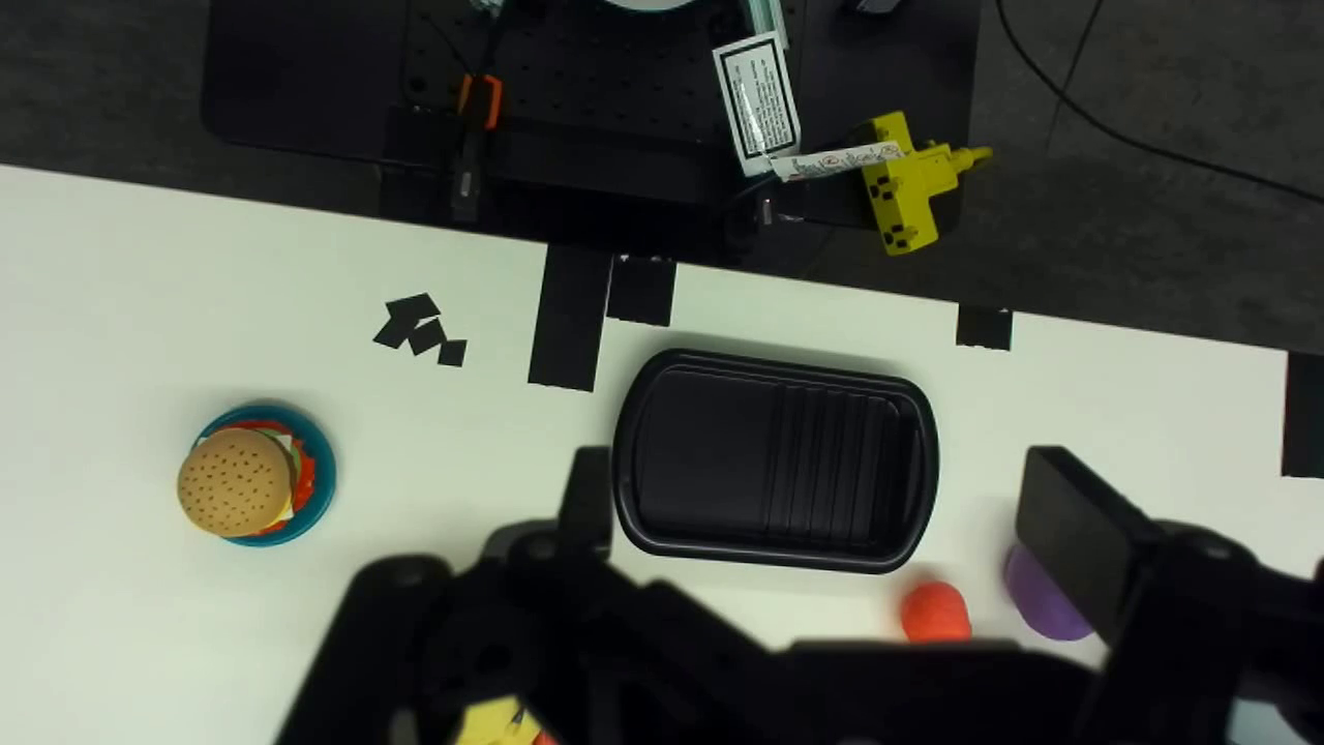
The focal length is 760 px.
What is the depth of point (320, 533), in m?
0.556
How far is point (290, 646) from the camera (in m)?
0.554
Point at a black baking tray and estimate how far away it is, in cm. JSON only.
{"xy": [774, 453], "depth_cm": 60.2}
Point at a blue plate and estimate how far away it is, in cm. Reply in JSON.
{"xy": [269, 412], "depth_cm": 54.0}
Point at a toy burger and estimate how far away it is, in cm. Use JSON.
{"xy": [260, 464], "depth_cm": 49.1}
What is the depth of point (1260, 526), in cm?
67.2
